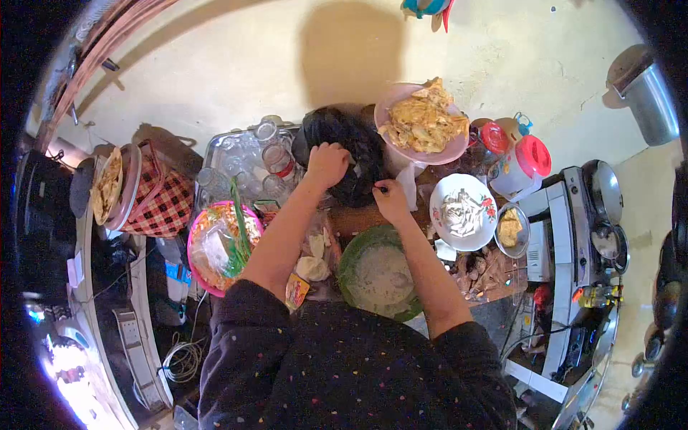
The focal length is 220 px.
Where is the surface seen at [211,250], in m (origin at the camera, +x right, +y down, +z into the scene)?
(-0.351, 0.084, 0.460)

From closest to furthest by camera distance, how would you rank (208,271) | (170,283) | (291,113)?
(208,271) < (291,113) < (170,283)

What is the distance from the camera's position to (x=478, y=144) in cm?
59.5

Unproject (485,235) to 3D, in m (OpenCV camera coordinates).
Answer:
(0.363, 0.052, 0.525)

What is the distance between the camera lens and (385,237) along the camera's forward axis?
1.935 feet

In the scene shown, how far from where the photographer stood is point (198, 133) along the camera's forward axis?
0.630 metres

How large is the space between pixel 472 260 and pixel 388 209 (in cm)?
33.4

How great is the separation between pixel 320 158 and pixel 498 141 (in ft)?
1.761

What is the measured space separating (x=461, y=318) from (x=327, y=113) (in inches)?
22.36

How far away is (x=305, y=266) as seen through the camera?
55.3 centimetres

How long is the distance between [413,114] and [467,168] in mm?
343

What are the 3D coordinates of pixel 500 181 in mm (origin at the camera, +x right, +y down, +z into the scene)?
(460, -108, 572)

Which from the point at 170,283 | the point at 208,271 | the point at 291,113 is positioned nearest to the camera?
the point at 208,271

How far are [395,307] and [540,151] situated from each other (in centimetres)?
59.3

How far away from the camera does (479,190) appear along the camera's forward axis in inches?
21.98

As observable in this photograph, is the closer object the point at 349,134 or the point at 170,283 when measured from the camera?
the point at 349,134

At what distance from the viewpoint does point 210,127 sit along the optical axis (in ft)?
2.013

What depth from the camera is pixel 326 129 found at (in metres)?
0.548

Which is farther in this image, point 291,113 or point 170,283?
point 170,283

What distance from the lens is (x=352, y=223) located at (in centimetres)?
59.8

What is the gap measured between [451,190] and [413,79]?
31.5cm

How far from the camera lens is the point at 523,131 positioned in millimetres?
509
